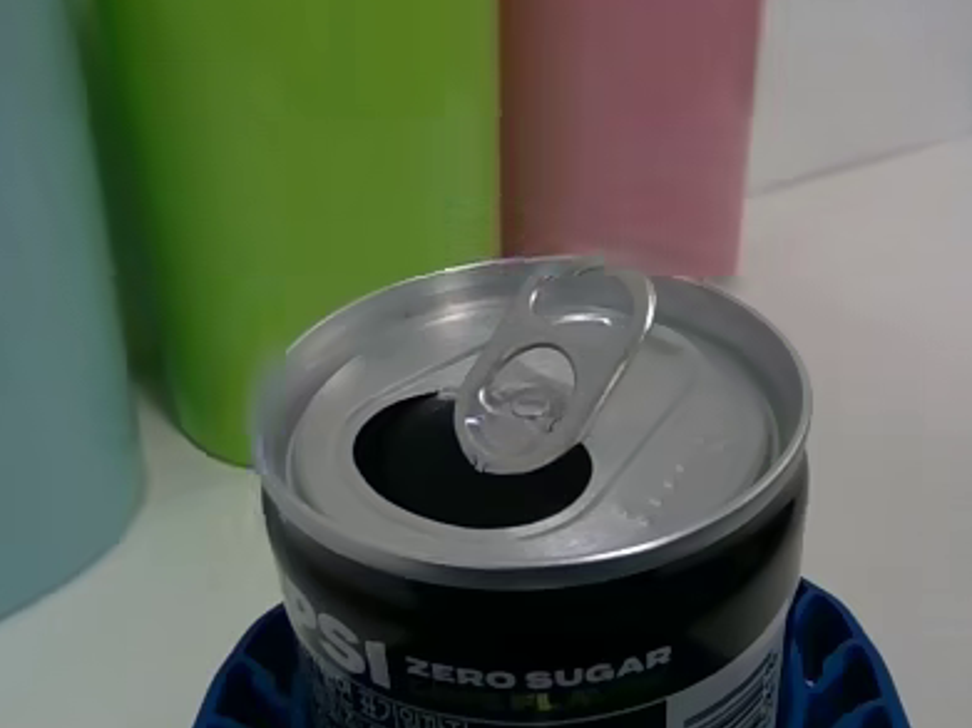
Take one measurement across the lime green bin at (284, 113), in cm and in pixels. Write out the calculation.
Physical size ≈ 13.9 cm
Edges: (131, 175), (497, 167)
Size in the image = √((497 - 131)² + (175 - 167)²) = 366 px
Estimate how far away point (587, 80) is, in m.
0.427
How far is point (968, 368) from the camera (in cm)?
48.4
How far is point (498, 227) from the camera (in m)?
0.426
